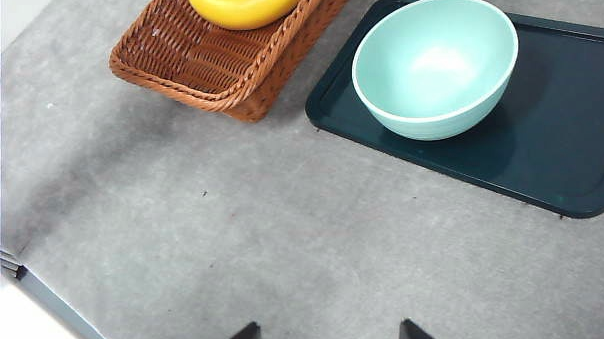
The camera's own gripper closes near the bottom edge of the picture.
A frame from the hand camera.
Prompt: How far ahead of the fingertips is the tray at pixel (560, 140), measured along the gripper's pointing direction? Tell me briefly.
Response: 9.1 inches ahead.

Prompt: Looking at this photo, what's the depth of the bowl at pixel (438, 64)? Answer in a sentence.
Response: I'd estimate 15.1 inches.

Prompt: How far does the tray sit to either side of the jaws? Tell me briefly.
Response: 6.7 inches to the right, roughly.

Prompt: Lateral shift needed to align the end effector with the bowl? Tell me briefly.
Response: About 3.7 inches to the right, I think.

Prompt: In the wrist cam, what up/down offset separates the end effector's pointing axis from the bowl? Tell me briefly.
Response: 2.5 inches up in the tool frame.

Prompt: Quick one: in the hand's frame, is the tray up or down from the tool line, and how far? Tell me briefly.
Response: Target offset 0.4 inches up.

